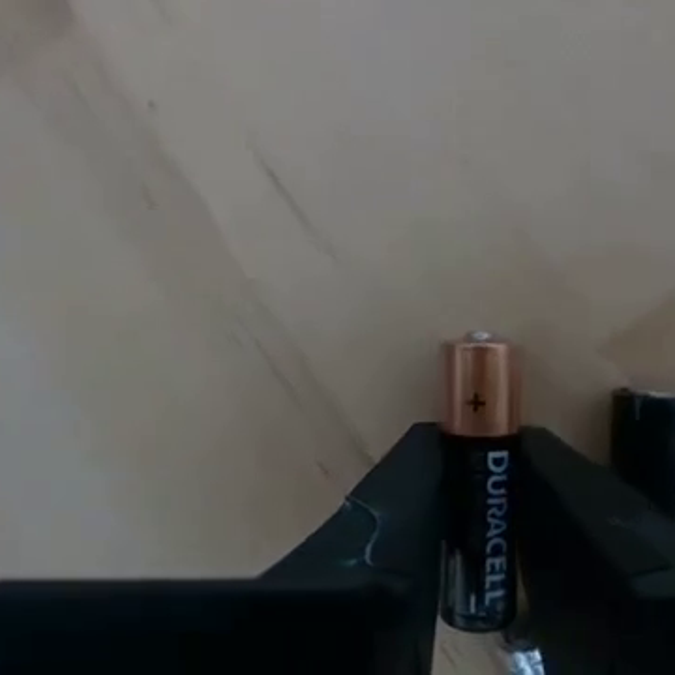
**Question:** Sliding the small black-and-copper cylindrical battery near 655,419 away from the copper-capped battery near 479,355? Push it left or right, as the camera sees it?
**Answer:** right

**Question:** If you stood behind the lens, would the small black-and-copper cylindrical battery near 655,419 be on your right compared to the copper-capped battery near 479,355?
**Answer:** yes

